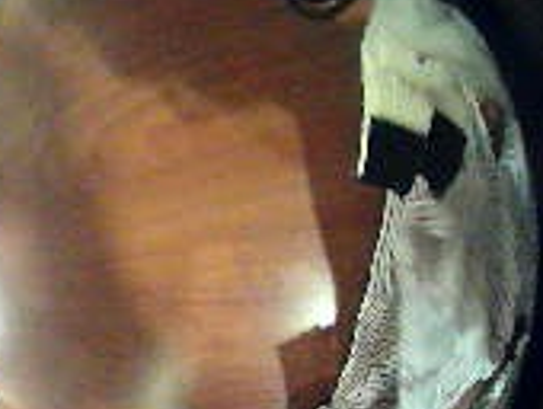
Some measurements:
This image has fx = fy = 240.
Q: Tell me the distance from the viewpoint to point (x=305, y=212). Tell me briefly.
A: In this image, the depth of point (x=305, y=212) is roughly 0.144 meters.
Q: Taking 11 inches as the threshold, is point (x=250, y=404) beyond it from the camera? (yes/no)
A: No.
